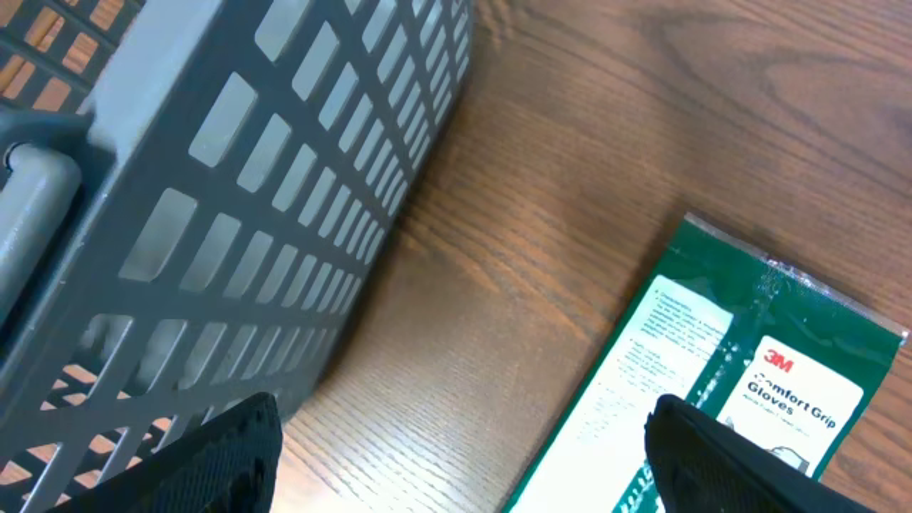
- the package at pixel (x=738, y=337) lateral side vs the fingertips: Right
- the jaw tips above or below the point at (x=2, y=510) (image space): Above
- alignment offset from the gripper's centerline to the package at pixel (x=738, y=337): Right by 6.7in, then down by 3.7in
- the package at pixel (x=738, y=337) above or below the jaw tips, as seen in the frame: Above
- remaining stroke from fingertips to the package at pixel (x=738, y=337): 6.3in
